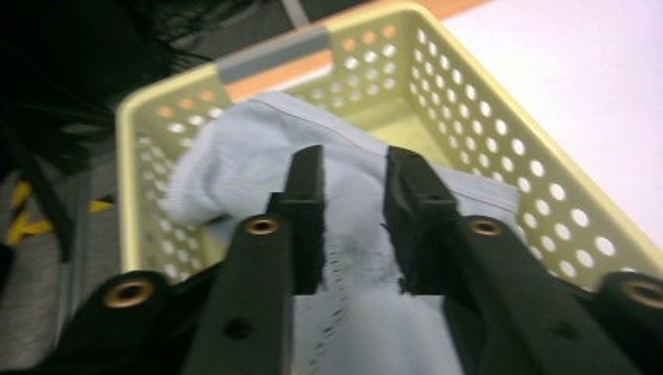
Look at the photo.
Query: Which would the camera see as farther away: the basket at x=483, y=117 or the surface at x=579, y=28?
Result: the surface at x=579, y=28
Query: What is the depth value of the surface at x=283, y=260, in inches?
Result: 2.6 in
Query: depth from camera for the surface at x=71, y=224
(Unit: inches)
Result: 45.3 in
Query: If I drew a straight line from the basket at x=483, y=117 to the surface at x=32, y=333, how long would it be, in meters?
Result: 1.363 m
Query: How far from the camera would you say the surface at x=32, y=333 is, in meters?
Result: 1.010 m
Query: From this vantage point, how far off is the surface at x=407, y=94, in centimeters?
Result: 28.7 cm
